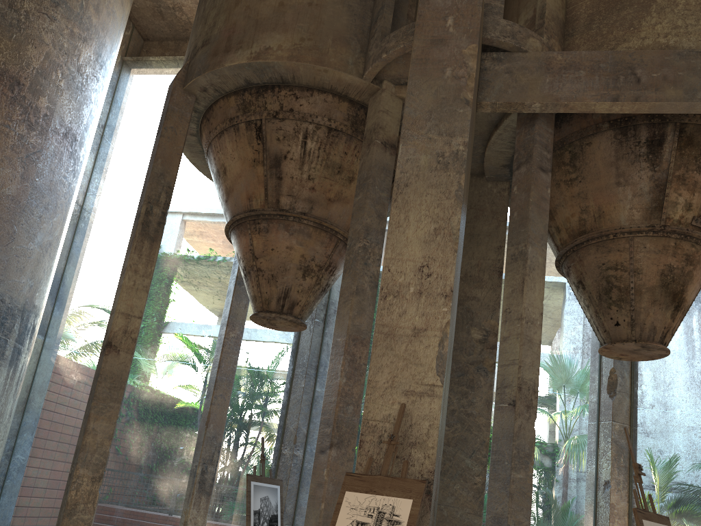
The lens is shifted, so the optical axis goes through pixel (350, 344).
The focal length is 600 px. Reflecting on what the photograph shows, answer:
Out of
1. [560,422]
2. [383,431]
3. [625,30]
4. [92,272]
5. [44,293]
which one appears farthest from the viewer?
[560,422]

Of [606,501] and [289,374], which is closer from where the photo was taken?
[606,501]

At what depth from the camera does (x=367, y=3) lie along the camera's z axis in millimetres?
7661

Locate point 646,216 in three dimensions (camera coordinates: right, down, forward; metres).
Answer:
(3.47, -1.50, 7.05)

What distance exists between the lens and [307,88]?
768 cm

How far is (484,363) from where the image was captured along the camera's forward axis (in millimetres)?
8423

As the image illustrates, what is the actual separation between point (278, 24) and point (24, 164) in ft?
14.2

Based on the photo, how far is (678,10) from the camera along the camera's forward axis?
21.4 ft

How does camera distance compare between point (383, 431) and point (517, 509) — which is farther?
point (517, 509)

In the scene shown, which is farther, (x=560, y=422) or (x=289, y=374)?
(x=560, y=422)

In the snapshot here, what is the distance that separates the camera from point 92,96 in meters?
10.3

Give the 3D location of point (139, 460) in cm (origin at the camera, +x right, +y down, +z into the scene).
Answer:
(-1331, 732, 3791)

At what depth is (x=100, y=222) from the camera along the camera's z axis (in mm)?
24645

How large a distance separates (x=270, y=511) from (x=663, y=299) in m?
5.83

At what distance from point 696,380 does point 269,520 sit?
46.1m

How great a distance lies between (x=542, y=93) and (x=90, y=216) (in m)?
34.9

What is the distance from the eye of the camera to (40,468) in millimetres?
32162

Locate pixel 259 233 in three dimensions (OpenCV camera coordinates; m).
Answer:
(-1.23, -1.50, 8.13)

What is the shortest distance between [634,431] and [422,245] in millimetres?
38006

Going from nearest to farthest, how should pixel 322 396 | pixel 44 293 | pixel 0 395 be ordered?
pixel 0 395, pixel 44 293, pixel 322 396

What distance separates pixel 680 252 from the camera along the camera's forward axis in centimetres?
707

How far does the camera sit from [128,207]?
2496 cm

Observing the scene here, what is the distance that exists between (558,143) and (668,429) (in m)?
43.5
